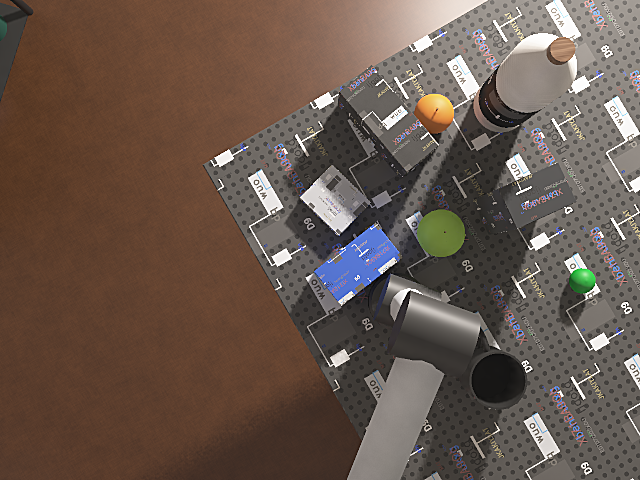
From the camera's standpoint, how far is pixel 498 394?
118.6 cm

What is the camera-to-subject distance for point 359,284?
112.6cm

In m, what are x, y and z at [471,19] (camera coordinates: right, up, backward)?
(0.245, 0.357, -1.214)

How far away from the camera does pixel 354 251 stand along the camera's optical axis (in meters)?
1.128

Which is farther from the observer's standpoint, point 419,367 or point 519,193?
point 519,193

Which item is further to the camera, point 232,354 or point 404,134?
point 232,354

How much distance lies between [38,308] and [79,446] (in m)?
0.395

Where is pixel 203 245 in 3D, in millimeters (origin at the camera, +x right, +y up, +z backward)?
(-322, -15, -2076)

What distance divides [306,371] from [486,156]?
1.035 m

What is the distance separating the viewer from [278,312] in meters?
2.069

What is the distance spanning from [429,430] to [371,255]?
0.990ft

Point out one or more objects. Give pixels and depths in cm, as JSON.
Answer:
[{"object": "box", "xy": [525, 200], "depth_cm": 103.0}]

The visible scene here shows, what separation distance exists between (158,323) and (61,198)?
439mm

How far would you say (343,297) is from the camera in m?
1.126

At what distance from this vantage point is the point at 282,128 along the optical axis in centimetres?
120.8

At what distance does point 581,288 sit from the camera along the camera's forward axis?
1164 mm

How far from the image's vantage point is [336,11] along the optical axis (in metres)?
2.099

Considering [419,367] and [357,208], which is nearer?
[419,367]
